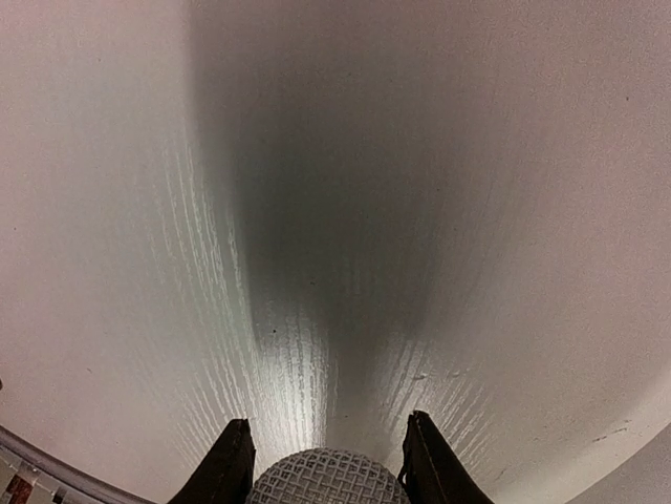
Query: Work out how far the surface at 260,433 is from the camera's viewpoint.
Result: The range from the camera to the surface at 260,433 is 14.4 cm.
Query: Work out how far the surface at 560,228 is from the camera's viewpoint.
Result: The range from the camera to the surface at 560,228 is 7.3 cm.
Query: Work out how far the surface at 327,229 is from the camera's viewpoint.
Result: The range from the camera to the surface at 327,229 is 8.1 cm.
